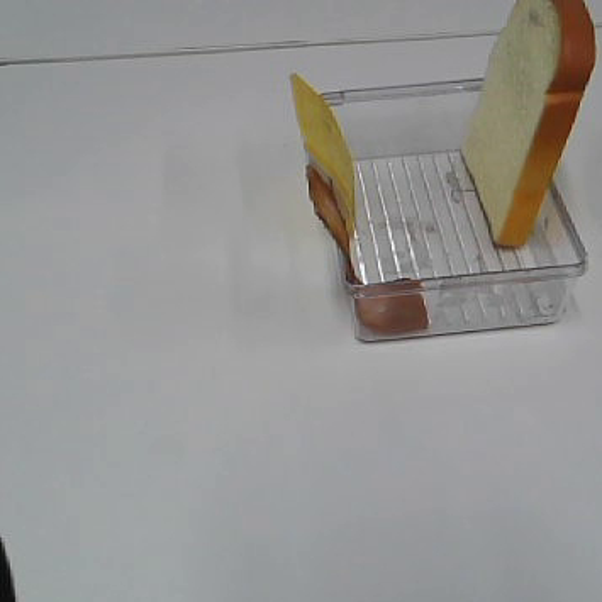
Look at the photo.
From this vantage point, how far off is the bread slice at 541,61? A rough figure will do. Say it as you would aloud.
forty-seven centimetres

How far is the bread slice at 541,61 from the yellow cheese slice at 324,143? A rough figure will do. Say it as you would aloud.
thirteen centimetres

